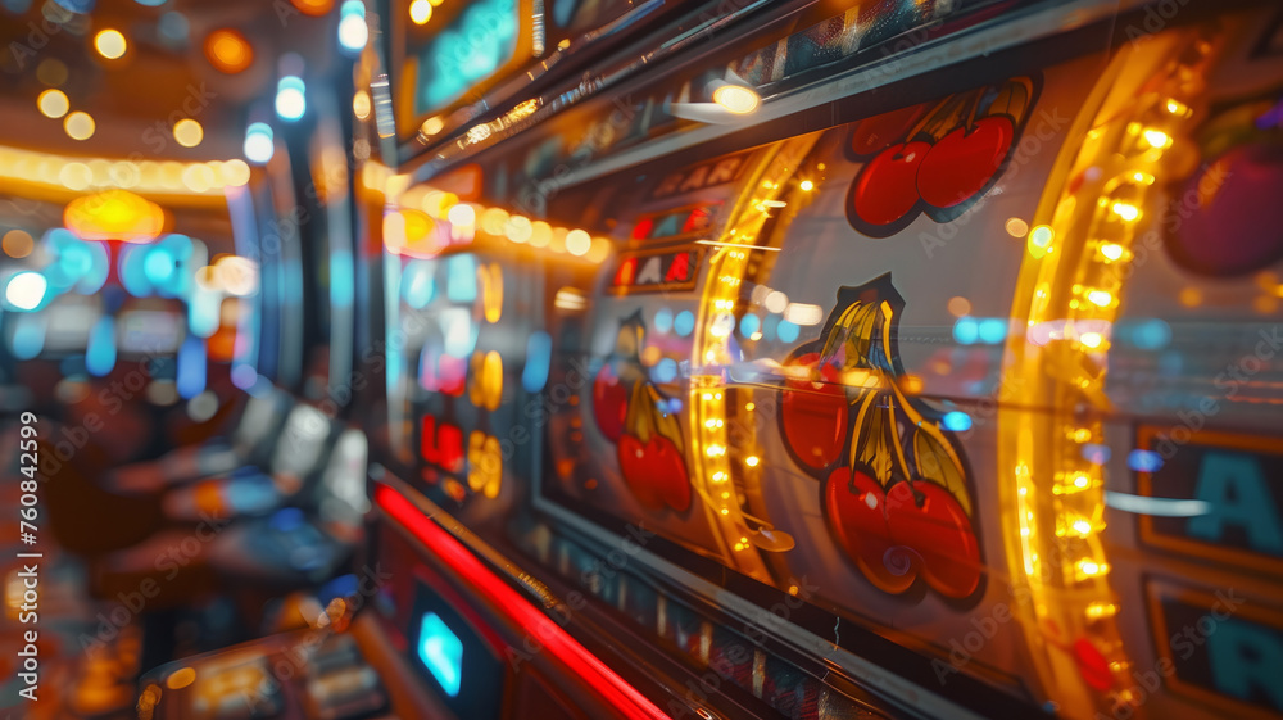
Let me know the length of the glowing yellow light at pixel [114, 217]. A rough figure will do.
2 feet
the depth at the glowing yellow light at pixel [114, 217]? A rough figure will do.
15 feet
